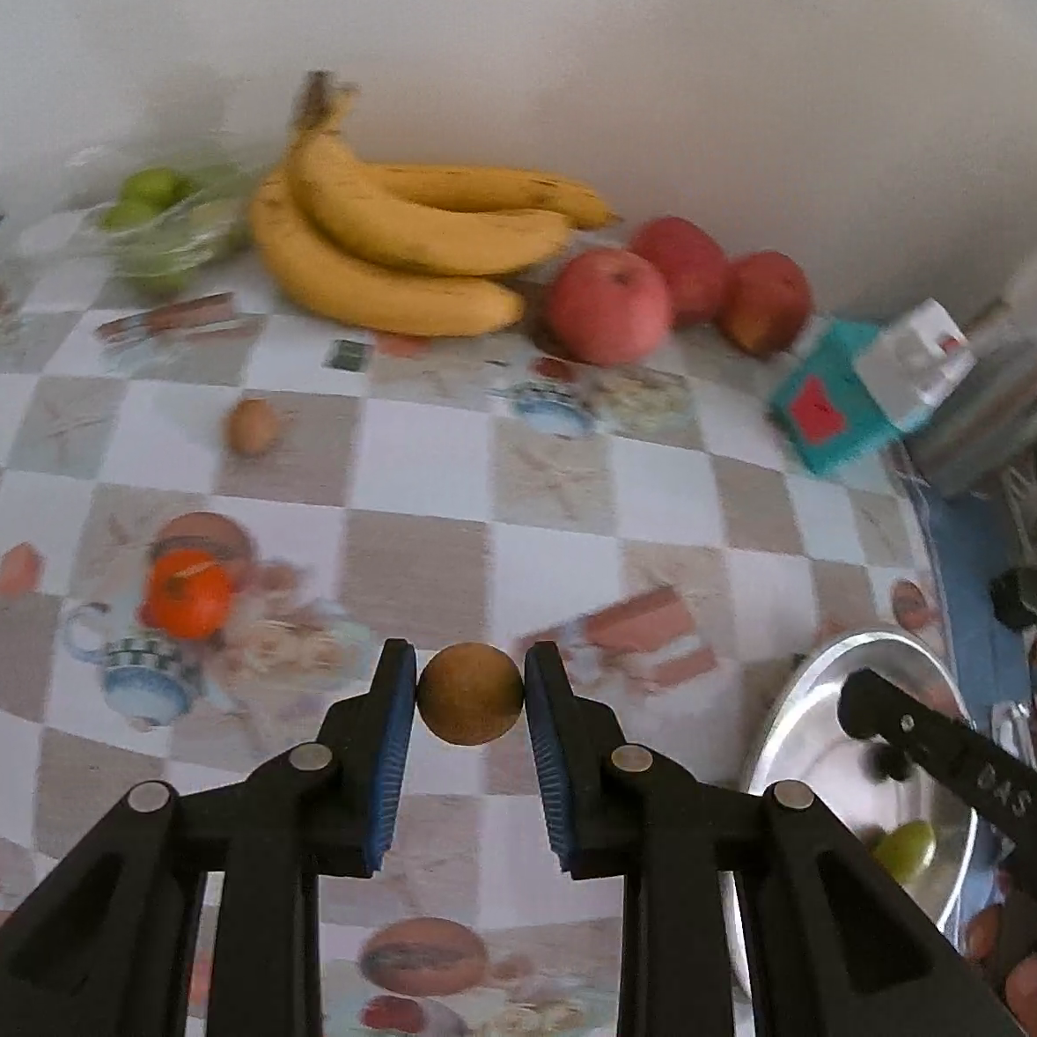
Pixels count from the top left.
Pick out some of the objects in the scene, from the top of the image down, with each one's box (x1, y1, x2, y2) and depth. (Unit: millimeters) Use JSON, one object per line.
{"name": "yellow banana", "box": [289, 90, 570, 276], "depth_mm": 246}
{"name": "yellow banana", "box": [368, 164, 620, 230], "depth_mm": 276}
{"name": "green fruit", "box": [119, 166, 188, 210], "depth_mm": 289}
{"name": "yellow banana", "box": [249, 167, 523, 337], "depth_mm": 271}
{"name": "green fruit", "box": [99, 199, 158, 232], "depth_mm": 271}
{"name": "red apple", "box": [628, 216, 727, 326], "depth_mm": 307}
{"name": "red apple", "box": [545, 247, 673, 365], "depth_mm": 274}
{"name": "red apple", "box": [717, 252, 813, 358], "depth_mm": 317}
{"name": "silver metal bowl", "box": [724, 628, 977, 992], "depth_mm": 234}

